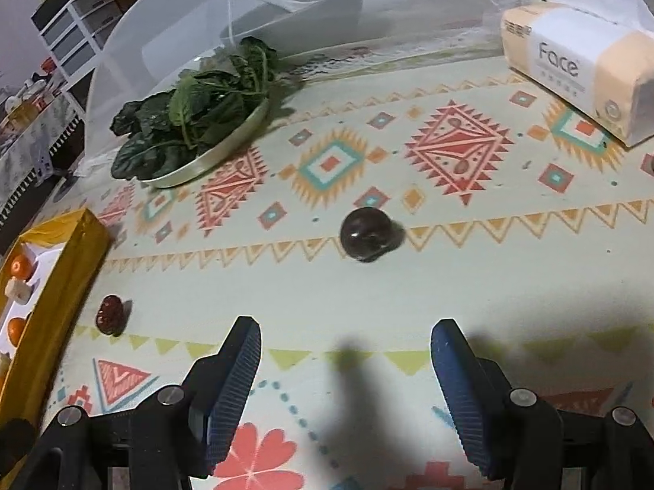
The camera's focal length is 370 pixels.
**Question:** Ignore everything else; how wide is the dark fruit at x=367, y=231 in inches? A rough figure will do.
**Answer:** roughly 1 inch

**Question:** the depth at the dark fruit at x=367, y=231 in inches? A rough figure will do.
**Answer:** That's 7 inches.

